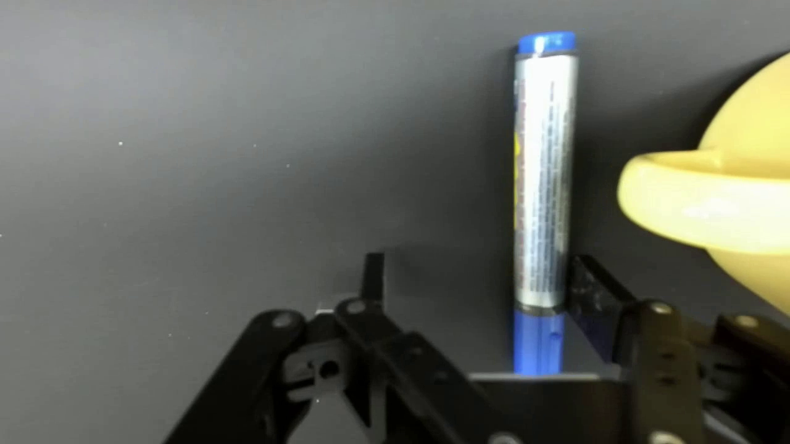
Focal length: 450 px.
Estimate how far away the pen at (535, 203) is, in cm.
14.5
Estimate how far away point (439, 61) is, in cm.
15.5
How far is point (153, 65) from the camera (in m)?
0.163
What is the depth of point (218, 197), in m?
0.175
